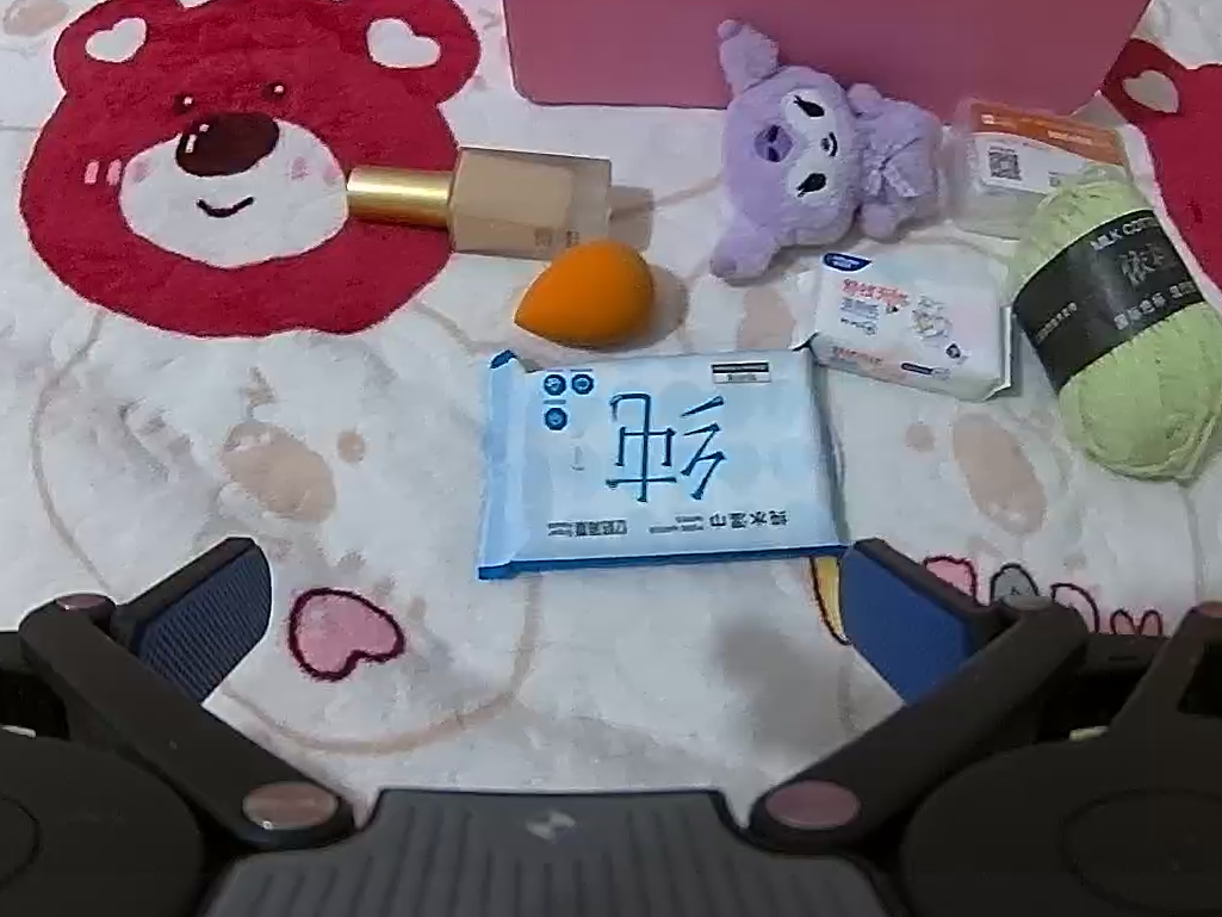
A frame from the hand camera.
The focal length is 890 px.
- Is the breadth of the blue tissue pack at [657, 462] smaller than 6 centimetres? Write "none" for anything that's not in the picture.
- Nope
- Where in the image can you see the orange sponge? Write "none" for anything that's not in the picture.
- [597, 295]
- Find the purple plush and give the pixel. Write "none" for anything that's not in the picture.
- [812, 152]
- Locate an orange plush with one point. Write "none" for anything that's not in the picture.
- none
